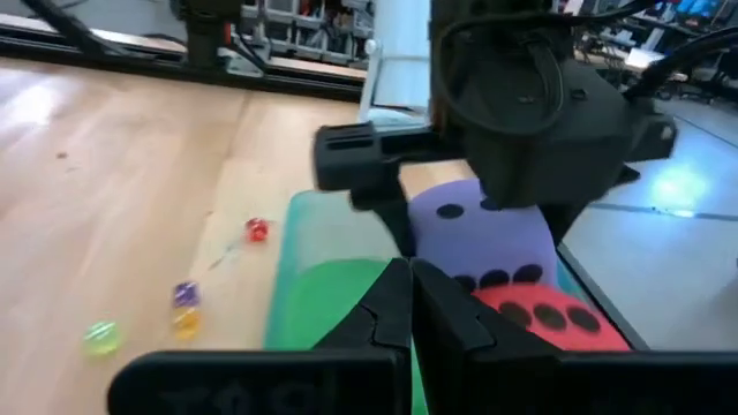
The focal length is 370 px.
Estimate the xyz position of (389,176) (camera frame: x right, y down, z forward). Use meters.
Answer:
(0.009, -0.016, 0.189)

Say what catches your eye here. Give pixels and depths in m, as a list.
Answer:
- purple die [479, 235]: 0.209 m
- red die [554, 317]: 0.181 m

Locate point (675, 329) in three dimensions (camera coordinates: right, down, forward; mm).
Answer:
(1215, 481, 1463)

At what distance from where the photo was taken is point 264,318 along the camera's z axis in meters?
0.25

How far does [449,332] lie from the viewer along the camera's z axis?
66 mm

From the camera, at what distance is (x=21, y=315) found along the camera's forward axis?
0.22m

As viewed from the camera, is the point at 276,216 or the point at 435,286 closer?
the point at 435,286

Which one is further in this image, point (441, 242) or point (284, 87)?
point (284, 87)

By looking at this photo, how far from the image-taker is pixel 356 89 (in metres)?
0.59

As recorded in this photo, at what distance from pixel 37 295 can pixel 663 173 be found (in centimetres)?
346.7

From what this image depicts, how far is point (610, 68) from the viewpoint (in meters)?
2.10

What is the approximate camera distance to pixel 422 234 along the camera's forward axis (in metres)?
0.22

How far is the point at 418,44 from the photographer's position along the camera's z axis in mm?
423

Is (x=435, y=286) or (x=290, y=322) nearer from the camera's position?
(x=435, y=286)

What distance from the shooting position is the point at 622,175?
0.19 meters

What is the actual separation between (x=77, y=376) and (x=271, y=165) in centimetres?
25.2

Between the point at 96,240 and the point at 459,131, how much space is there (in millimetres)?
275

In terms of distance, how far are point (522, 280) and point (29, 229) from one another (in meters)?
0.34
